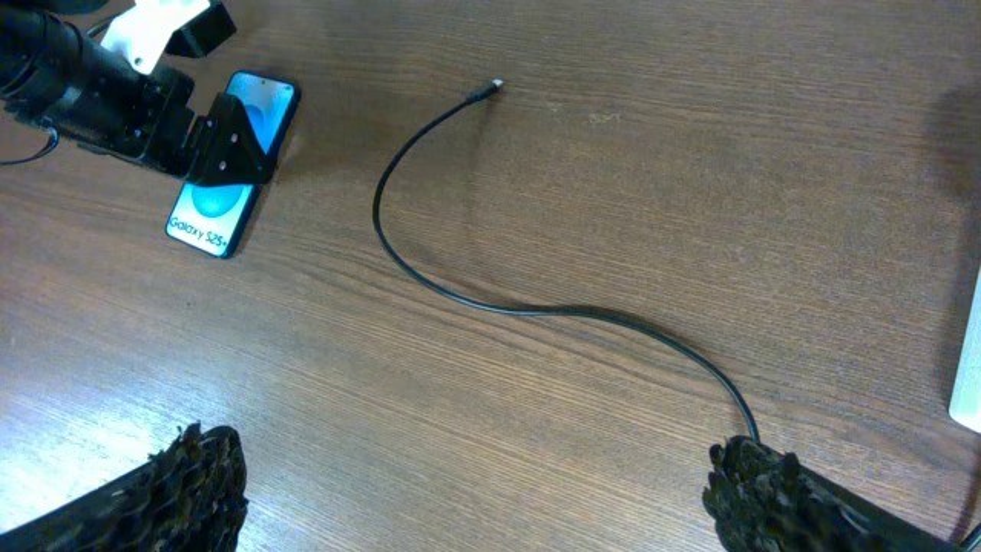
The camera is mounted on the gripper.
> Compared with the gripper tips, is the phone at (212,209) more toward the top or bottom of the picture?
top
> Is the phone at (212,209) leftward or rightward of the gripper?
left
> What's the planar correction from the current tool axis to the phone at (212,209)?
232 mm left, 52 mm down
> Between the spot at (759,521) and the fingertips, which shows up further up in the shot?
the fingertips
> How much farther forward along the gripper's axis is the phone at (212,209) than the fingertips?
about 327 mm
